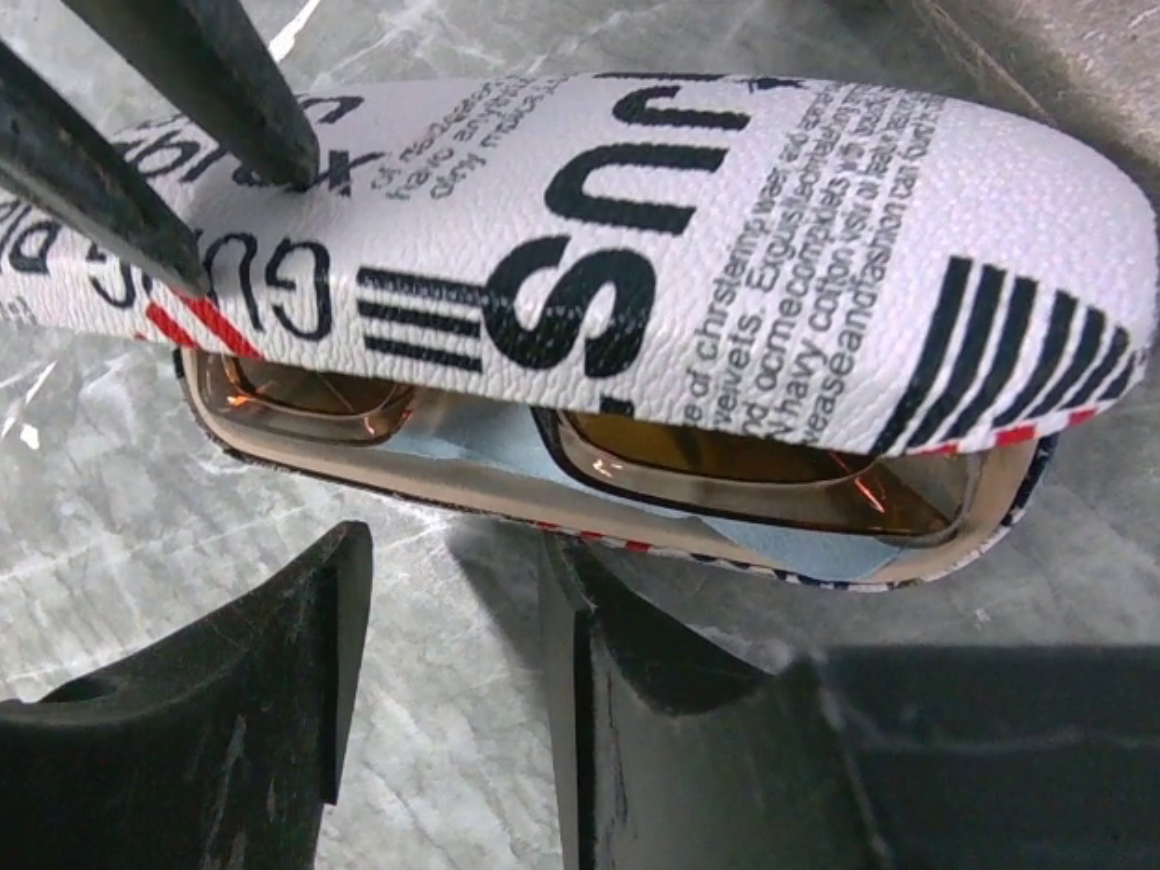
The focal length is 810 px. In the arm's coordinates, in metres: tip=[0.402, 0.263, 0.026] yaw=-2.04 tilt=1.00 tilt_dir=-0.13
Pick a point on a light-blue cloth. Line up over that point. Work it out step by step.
Light-blue cloth: pixel (473, 429)
Going straight down, the gripper lands at: (488, 540)
Error right in the picture ≈ 0.022 m
Error up in the picture ≈ 0.019 m
Picture right, in the arm's axes = (cos(yaw), sin(yaw)) = (cos(-2.04), sin(-2.04)) = (-0.452, -0.892)
Picture up, in the arm's axes = (-sin(yaw), cos(yaw)) = (0.892, -0.452)
Move = error right * picture right + error up * picture up = 0.022 * (-0.452, -0.892) + 0.019 * (0.892, -0.452) = (0.007, -0.028) m
Goal = tip + move = (0.402, 0.263) + (0.007, -0.028) = (0.409, 0.235) m
Length of the move = sqrt(0.007^2 + (-0.028)^2) = 0.029 m
Lined up before moving (within 0.02 m)? 0.029 >= 0.02, so no
